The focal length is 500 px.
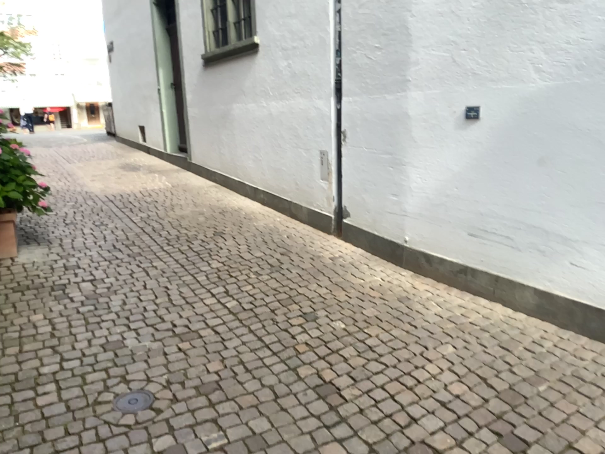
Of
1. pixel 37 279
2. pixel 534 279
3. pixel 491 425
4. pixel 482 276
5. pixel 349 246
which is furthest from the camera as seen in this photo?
pixel 349 246

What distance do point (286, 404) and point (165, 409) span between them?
57cm

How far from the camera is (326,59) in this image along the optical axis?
453cm

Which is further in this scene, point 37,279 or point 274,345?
point 37,279

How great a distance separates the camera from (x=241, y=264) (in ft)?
13.6

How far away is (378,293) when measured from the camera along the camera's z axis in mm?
3514

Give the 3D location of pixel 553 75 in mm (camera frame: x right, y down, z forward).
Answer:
(1419, -841, 2748)

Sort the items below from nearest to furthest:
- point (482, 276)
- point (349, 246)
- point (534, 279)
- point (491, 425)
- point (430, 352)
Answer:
1. point (491, 425)
2. point (430, 352)
3. point (534, 279)
4. point (482, 276)
5. point (349, 246)

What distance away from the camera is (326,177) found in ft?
15.8

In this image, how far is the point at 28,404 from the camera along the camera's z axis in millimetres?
2324

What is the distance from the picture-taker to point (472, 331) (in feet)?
9.61

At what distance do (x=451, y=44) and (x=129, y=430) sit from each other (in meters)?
2.94

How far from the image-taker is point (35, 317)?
10.5 feet

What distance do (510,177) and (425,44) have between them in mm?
1127

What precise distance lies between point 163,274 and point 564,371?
2.87 meters

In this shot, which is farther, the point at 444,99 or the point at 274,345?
the point at 444,99

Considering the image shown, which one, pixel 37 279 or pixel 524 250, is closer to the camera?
pixel 524 250

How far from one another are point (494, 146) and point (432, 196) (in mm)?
614

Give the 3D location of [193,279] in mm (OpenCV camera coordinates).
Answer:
(-814, 407, 3891)

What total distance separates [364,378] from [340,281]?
1.24m

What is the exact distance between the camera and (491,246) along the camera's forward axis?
324 cm

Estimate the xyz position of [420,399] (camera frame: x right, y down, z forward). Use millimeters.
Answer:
(590, 824, 2369)

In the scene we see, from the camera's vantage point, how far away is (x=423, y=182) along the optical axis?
366 centimetres
